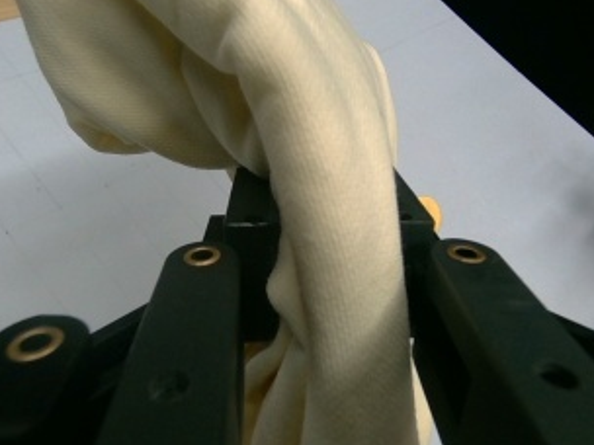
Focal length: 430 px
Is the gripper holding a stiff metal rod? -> No, what hangs between the gripper's jaws is soft, draped fabric.
Checking: how far is the fabric seen at <335, 180> from my camera right now? -> 0.075m
When you look at this photo, can you tell me which of the two, the spot at <501, 18> or the spot at <409, 270>, is positioned farther away from the camera that took it? -> the spot at <501, 18>
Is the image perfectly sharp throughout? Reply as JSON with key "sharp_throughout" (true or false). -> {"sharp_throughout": false}
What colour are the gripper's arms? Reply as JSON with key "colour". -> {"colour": "black"}
